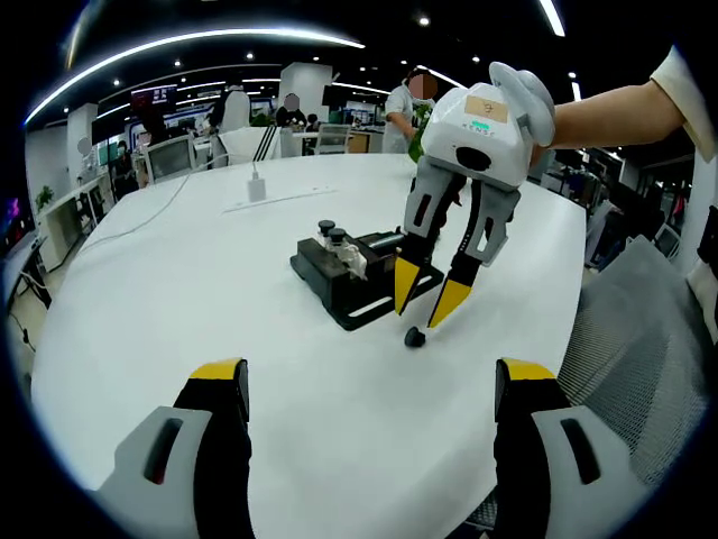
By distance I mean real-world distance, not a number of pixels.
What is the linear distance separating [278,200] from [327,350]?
398 millimetres

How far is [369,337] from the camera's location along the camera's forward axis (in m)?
0.202

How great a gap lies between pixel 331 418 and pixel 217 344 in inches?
4.66

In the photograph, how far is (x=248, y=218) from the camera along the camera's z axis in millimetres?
394

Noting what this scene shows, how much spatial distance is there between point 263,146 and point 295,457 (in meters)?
1.234

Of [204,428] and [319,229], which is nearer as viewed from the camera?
[204,428]

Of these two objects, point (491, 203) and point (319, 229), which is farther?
point (319, 229)

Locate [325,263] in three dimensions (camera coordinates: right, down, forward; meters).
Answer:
(-0.038, 0.000, 0.218)

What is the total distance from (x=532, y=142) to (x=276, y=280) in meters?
0.271

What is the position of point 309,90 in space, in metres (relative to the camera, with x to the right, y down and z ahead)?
(-1.448, -4.321, 4.697)

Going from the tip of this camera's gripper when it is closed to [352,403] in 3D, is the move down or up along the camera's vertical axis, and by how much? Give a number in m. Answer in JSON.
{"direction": "down", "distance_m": 0.041}

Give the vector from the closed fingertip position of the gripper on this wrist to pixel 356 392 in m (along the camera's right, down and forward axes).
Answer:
(-0.011, 0.036, 0.040)

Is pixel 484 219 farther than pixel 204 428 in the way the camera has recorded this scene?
Yes

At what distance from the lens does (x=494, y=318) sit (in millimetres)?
232

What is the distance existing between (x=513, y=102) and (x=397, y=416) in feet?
0.703

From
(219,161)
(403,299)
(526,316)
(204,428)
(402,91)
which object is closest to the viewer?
(204,428)

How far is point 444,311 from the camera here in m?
0.176

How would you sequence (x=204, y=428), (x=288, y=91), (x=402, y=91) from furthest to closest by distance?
(x=288, y=91)
(x=402, y=91)
(x=204, y=428)

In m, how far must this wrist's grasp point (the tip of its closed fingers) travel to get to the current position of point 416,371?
0.075

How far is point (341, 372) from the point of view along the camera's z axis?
169mm

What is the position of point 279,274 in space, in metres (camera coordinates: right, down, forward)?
(-0.102, 0.013, 0.266)

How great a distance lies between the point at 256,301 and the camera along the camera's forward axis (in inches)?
8.80

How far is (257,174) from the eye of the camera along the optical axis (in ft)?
1.445

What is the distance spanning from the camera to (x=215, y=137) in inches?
32.61

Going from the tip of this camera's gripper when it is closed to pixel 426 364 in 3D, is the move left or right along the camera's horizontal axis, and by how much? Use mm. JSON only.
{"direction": "right", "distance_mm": 46}

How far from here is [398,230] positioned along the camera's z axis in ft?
0.984

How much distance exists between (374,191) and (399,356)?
1.567 ft
